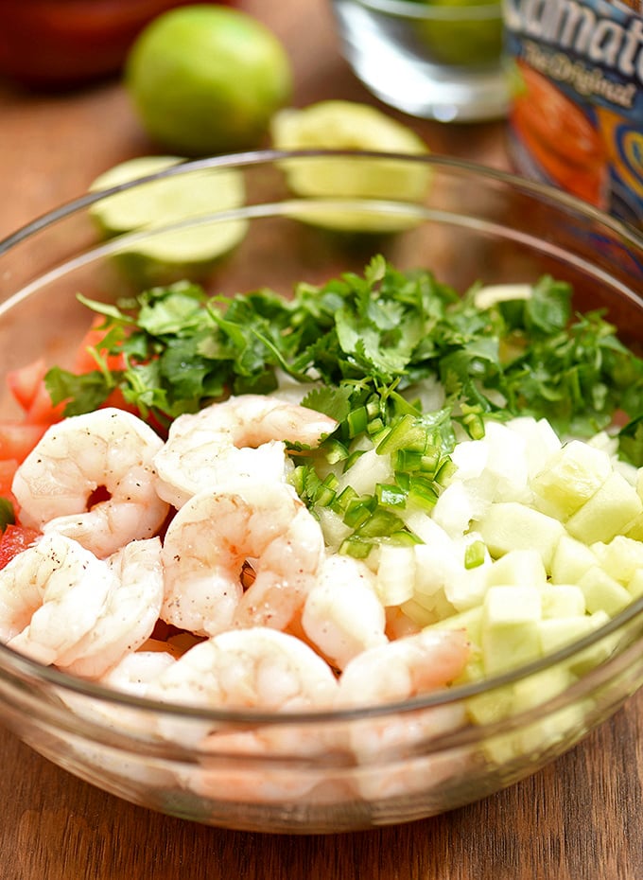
[request] depth of the halved lime seen at (x=352, y=170)
Measure in cm.
[reply] 48.7
[request] Range to the whole lime seen at (x=206, y=79), in cm?
[reply] 56.0
[request] For my lab report, what is the width of the cucumber cube seen at (x=510, y=627), in cm?
[reply] 1.3
[request] Bigger object, the cucumber cube seen at (x=510, y=627) or the cooked shrimp seen at (x=244, y=677)? answer pls
[reply] cooked shrimp
[request] how wide would u say the halved lime seen at (x=352, y=170) is
Measure in cm.
[reply] 5.3
[request] will need to grip the whole lime seen at (x=206, y=79), how wide is it
Measure in cm.
[reply] 5.2
[request] How far from the camera would you say the diced tomato seen at (x=26, y=381) is, in cm?
[reply] 45.7
